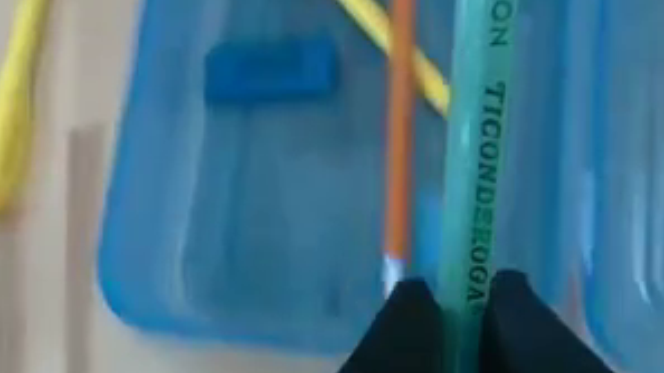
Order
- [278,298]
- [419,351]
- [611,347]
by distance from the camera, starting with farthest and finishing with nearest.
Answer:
[278,298], [611,347], [419,351]

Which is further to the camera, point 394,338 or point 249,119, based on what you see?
point 249,119

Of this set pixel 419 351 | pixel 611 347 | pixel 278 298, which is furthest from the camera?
pixel 278 298

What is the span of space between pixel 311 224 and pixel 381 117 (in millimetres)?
44

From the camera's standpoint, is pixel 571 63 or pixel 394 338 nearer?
pixel 394 338

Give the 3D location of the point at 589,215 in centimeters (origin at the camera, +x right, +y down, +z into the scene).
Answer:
(8.1, 0.9, 22.5)

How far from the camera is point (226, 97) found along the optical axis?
0.263 meters

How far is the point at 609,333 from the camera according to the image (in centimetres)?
21.5

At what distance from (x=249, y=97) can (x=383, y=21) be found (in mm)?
54

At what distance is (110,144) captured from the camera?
0.906 ft

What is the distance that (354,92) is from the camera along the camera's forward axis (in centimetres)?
25.6

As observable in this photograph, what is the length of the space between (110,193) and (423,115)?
0.116m

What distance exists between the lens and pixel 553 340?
8.1 centimetres

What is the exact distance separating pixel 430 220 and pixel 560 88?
2.41 inches

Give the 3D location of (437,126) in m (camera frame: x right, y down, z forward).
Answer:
(0.036, -0.020, 0.244)

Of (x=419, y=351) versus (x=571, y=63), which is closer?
(x=419, y=351)

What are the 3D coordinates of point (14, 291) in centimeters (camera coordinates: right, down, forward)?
(-11.5, 3.8, 26.9)

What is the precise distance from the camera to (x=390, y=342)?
0.082 m

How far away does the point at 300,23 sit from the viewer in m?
0.268

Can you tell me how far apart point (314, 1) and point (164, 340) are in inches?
5.21

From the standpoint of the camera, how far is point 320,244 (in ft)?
0.802

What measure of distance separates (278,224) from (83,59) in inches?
4.27

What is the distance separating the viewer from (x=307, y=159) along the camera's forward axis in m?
0.254
